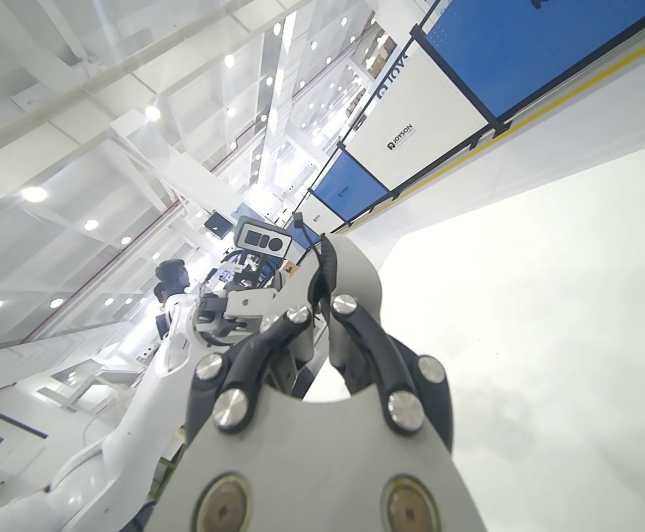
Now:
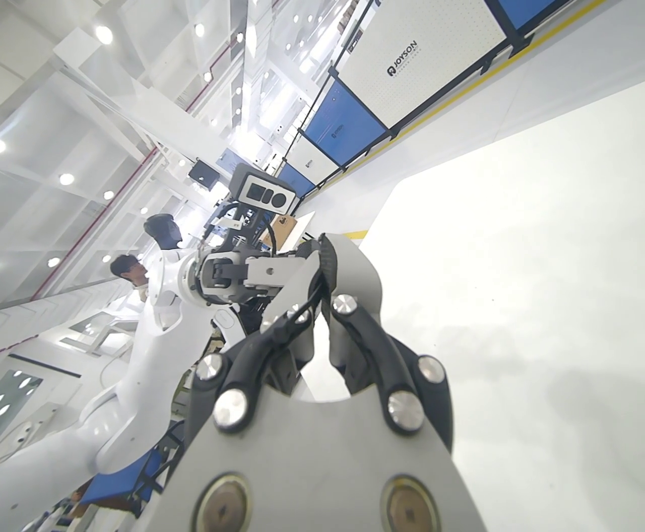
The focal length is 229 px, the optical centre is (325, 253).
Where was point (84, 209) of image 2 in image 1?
[100, 252]
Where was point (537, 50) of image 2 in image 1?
[518, 132]
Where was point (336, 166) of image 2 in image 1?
[342, 221]
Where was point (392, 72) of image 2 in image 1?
[391, 147]
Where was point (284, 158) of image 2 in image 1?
[293, 213]
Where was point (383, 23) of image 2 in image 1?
[384, 110]
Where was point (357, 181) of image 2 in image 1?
[361, 235]
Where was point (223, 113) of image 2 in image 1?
[243, 174]
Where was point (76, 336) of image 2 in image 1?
[56, 386]
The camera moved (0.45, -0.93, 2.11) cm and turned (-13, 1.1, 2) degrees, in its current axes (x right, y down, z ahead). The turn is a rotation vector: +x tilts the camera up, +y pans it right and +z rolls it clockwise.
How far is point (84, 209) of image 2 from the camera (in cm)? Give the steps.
Same point in image 1: (100, 252)
Lens distortion: too large to triangulate
Depth ~ 459.8 cm
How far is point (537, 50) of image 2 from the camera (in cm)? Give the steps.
Same point in image 1: (518, 132)
Lens distortion: small
Corrected for the turn = (518, 132) rotated by (13, -1.1, -2) degrees = (537, 50)
Shift in x = 537 - 537 = 0 px, too small to triangulate
Depth ~ 150.2 cm
